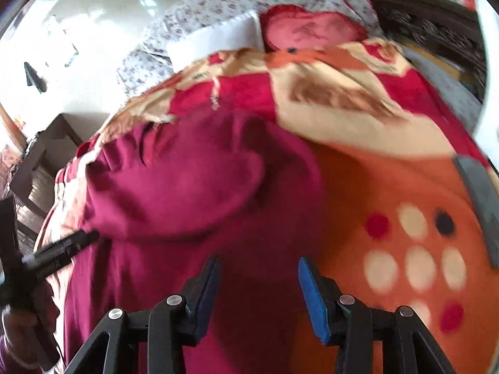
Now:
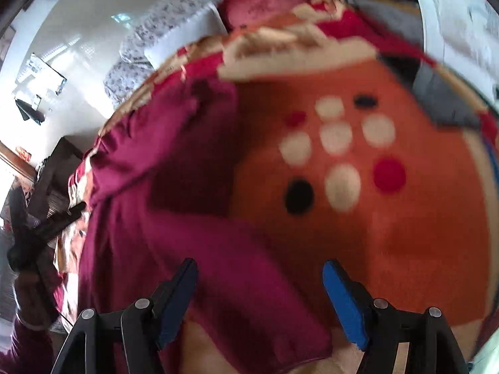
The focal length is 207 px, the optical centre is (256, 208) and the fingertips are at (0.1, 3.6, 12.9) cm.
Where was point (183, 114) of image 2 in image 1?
[236, 172]
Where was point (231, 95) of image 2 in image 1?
[310, 168]
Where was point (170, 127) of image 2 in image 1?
[211, 182]
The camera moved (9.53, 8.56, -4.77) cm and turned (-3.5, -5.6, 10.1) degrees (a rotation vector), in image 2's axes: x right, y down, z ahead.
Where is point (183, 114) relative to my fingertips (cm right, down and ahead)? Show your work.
Match in image 1: (236, 172)
Lens distortion: too large to triangulate
Depth ≈ 26.1 cm
Right of the camera ≈ -10.4 cm
Down from the camera ≈ -13.5 cm
Offset = (right, down, depth) - fingertips = (-10.4, -13.5, 26.1) - (0.1, 3.6, 12.9) = (-10.5, -17.1, 13.2) cm
If I closed now, would that point be between the fingertips? no
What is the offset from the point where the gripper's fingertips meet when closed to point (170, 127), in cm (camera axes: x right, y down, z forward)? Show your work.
Match in image 1: (211, 182)
Lens distortion: too large to triangulate
Depth ≈ 27.5 cm
Right of the camera ≈ -12.9 cm
Down from the camera ≈ -12.2 cm
Offset = (right, down, depth) - fingertips = (-12.9, -12.2, 27.5) - (0.1, 3.6, 12.9) = (-13.0, -15.8, 14.6) cm
If I closed now, would that point be between the fingertips? no
